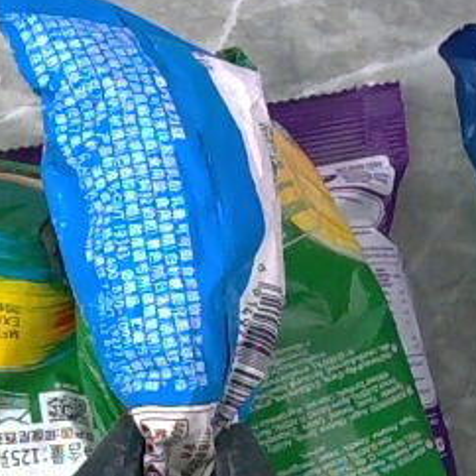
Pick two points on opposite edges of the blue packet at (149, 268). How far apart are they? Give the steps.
Actual size ~ 3.6 cm
Endpoints: (73, 290), (279, 233)
Apparent size = sqrt((279 - 73)**2 + (290 - 233)**2) = 214 px
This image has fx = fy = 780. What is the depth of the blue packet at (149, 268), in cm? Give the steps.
Depth = focal length * actual size / apparent size = 780 * 3.6 / 214 = 13.1 cm
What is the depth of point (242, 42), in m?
0.24
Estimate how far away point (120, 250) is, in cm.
12.2
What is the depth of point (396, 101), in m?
0.21
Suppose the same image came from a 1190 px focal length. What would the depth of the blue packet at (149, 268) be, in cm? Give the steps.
Depth = focal length * actual size / apparent size = 1190 * 3.6 / 214 = 20.0 cm
